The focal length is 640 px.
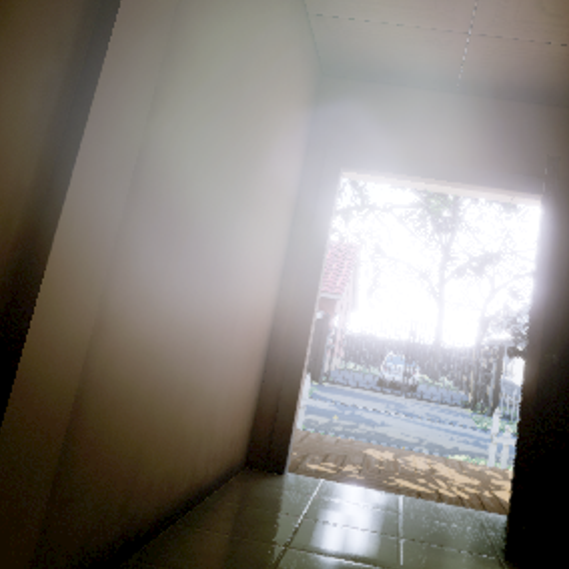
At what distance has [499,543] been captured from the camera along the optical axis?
3.57m

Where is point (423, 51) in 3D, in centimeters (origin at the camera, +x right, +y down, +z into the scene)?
(90, -151, 393)

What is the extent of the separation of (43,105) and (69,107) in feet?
0.34

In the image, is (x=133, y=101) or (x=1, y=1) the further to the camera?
(x=133, y=101)

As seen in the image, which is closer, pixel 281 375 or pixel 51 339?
pixel 51 339

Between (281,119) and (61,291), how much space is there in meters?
2.29

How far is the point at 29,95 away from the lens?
1.41m

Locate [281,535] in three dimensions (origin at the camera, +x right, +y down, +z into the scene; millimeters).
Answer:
(2, 1129, 3151)

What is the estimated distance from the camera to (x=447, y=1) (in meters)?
3.28

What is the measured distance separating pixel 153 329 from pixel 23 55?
1209 mm

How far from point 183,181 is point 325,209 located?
2.27 meters

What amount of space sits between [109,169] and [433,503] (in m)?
3.38

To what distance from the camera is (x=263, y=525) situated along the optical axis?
326cm

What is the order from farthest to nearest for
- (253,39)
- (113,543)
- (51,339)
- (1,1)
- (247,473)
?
(247,473) > (253,39) > (113,543) > (51,339) > (1,1)

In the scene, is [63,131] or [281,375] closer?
[63,131]

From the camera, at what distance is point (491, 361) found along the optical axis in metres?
26.1

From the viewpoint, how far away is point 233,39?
8.45 feet

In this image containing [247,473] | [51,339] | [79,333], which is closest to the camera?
[51,339]

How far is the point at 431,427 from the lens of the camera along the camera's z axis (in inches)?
715

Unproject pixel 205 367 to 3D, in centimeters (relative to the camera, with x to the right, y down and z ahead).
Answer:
(-35, 37, 310)

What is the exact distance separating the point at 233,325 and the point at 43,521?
1.65 meters

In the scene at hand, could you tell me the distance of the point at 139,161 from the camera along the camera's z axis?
1.99 meters

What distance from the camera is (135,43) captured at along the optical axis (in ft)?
5.55
